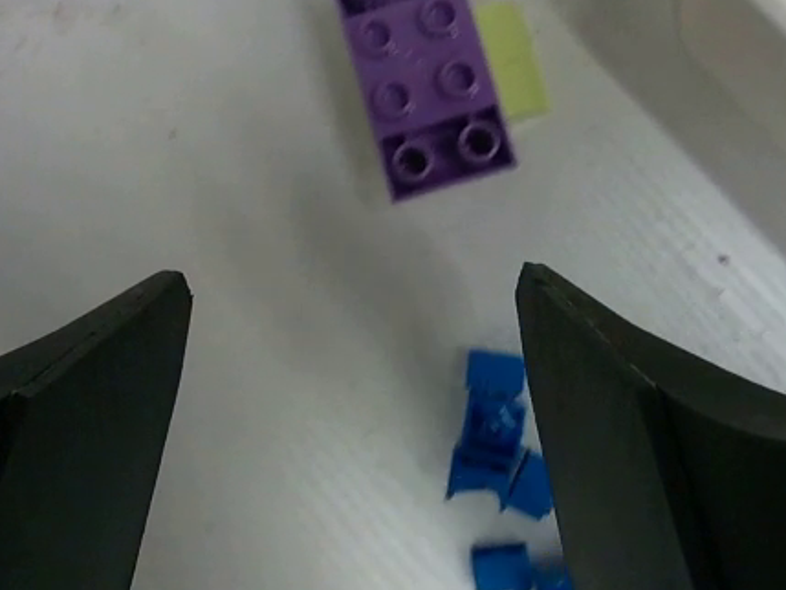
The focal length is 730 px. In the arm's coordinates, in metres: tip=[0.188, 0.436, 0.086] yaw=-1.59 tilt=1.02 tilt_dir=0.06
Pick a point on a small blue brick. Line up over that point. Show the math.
Small blue brick: at (502, 568)
Spot straight below the gripper: (387, 287)
Gap right in the image ≈ 0.029 m
Gap up in the image ≈ -0.075 m
Image right, in the arm's axes = (cos(yaw), sin(yaw)) = (cos(-1.59), sin(-1.59)) = (-0.019, -1.000)
Image up, in the arm's axes = (-sin(yaw), cos(yaw)) = (1.000, -0.019)
Move = gap right × image right + gap up × image up = 0.029 × (-0.019, -1.000) + (-0.075) × (1.000, -0.019) = (-0.076, -0.028) m
New position = tip + move = (0.188, 0.436) + (-0.076, -0.028) = (0.112, 0.408) m
Distance to move = √((-0.076)² + (-0.028)²) = 0.081 m
Lined up to begin with (within 0.02 m)? 0.081 ≥ 0.02, so no
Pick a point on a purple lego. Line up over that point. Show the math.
Purple lego: at (433, 107)
Spot straight below the gripper: (387, 287)
Gap right in the image ≈ 0.016 m
Gap up in the image ≈ 0.041 m
Image right, in the arm's axes = (cos(yaw), sin(yaw)) = (cos(-1.59), sin(-1.59)) = (-0.019, -1.000)
Image up, in the arm's axes = (-sin(yaw), cos(yaw)) = (1.000, -0.019)
Move = gap right × image right + gap up × image up = 0.016 × (-0.019, -1.000) + 0.041 × (1.000, -0.019) = (0.041, -0.017) m
New position = tip + move = (0.188, 0.436) + (0.041, -0.017) = (0.229, 0.419) m
Distance to move = √(0.041² + (-0.017)²) = 0.044 m
Lined up to begin with (within 0.02 m)? 0.044 ≥ 0.02, so no
